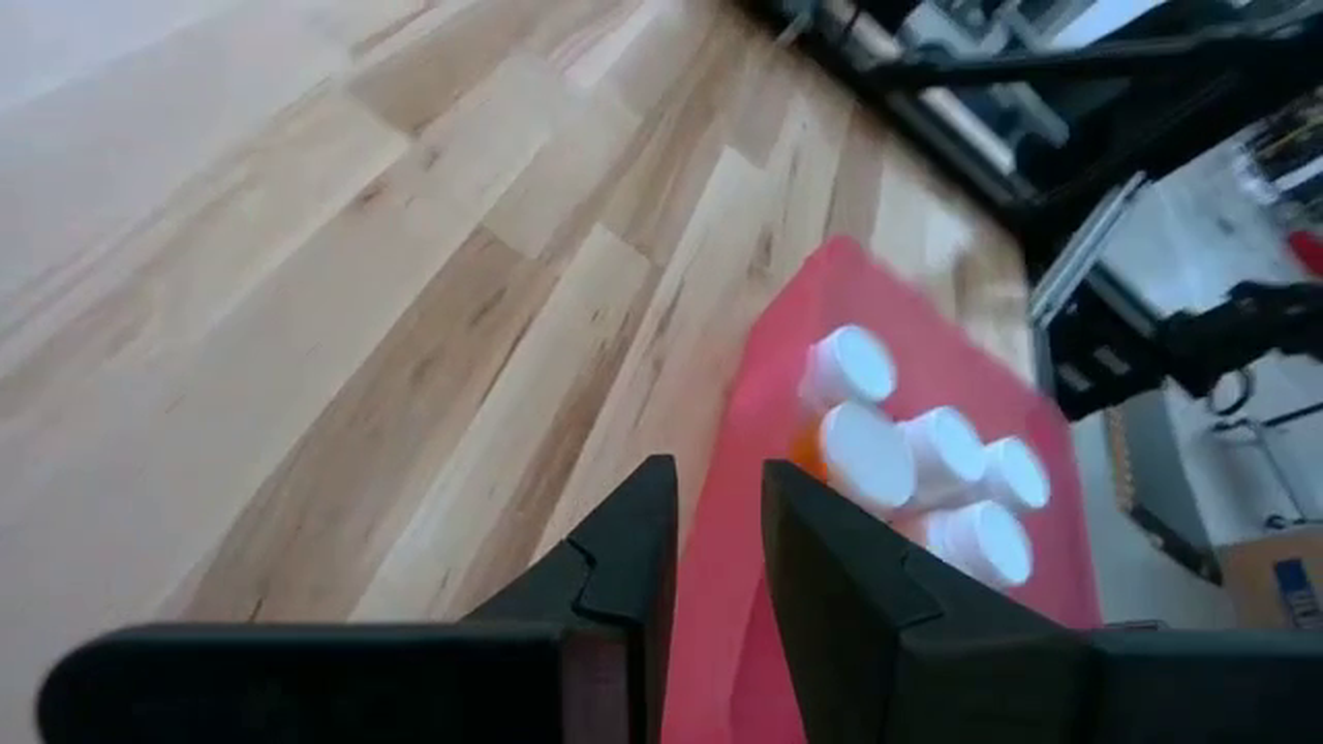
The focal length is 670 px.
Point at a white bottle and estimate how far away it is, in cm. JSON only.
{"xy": [976, 536], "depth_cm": 27.3}
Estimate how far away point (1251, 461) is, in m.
3.522
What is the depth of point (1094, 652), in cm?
3.6
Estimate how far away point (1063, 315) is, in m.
0.698
